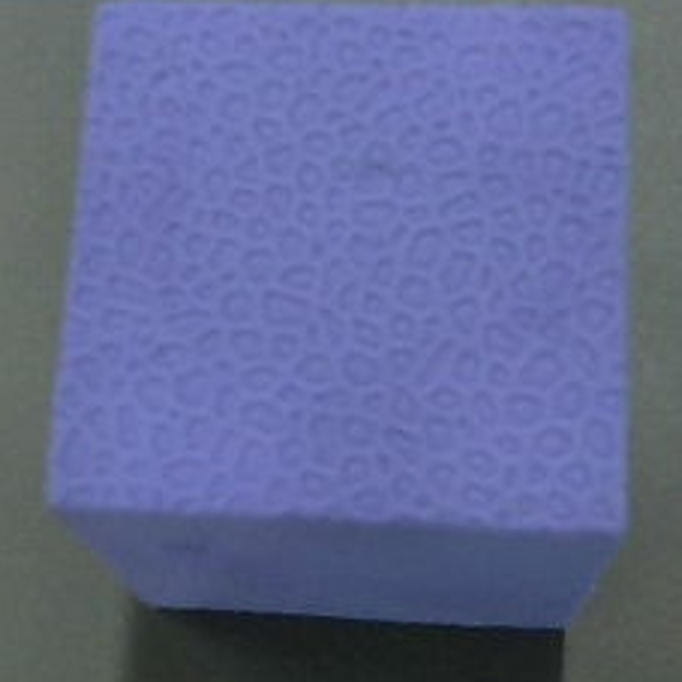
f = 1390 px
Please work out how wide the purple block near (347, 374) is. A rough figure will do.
Roughly 6 centimetres
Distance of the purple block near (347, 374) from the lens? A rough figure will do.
Roughly 15 centimetres
